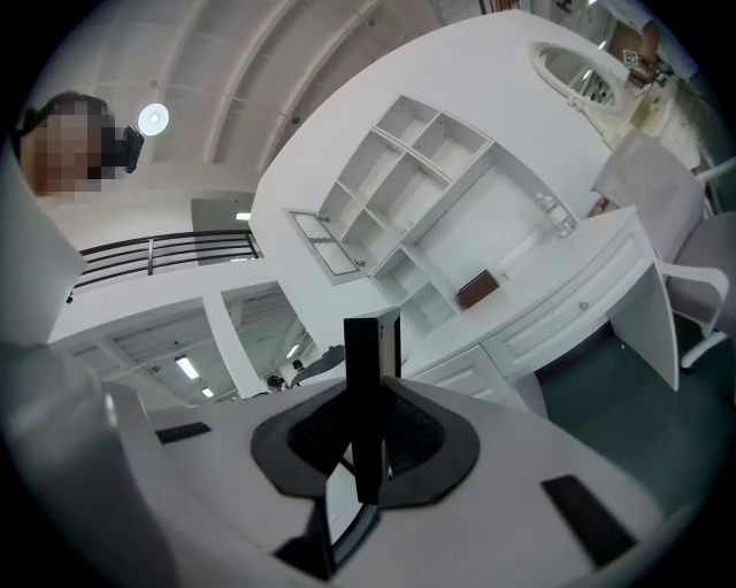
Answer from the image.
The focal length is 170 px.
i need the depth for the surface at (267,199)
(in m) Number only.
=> 2.044
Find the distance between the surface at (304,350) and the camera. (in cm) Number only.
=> 597.3
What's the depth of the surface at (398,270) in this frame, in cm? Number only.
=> 121.5
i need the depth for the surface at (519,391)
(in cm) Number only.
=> 40.5
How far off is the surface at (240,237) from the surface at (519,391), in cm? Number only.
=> 375.1
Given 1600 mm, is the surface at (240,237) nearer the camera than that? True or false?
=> false
